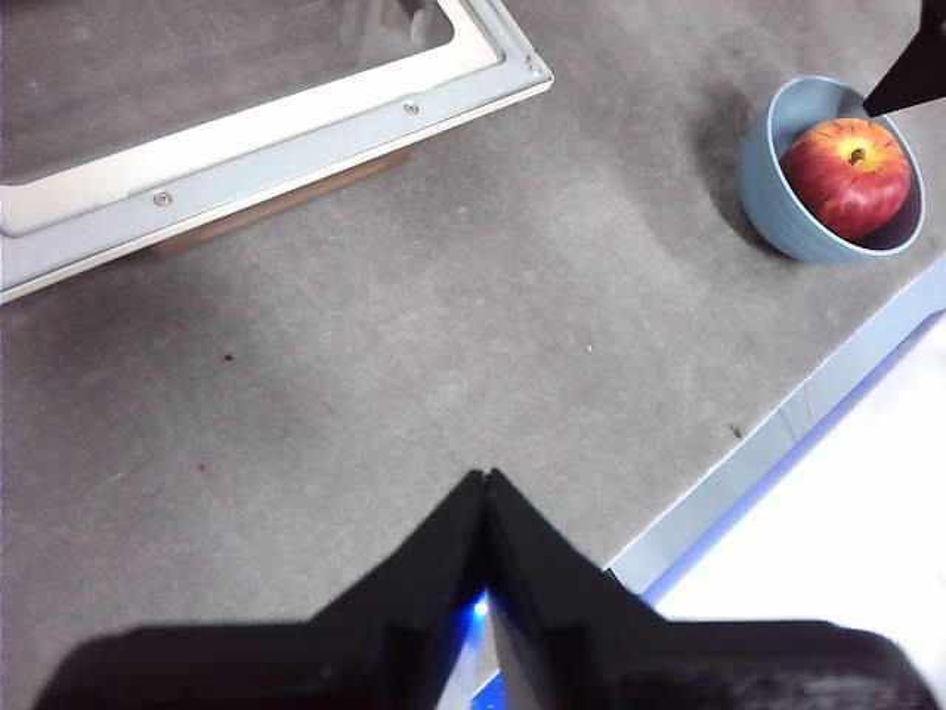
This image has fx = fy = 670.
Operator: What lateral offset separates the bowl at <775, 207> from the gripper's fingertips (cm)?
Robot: 17.1cm right.
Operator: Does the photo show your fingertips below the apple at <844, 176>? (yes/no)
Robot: Yes.
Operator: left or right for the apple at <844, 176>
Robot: For the apple at <844, 176>, it's right.
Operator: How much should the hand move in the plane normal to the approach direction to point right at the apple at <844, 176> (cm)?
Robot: The gripper should go 21.0cm right and 3.1cm up.
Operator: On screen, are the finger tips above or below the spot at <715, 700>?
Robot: The finger tips appear above the spot at <715, 700> in the image.
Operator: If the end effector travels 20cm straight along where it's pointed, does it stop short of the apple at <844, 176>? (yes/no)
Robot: Yes
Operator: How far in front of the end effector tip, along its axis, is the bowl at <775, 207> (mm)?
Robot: Looks like 299mm.
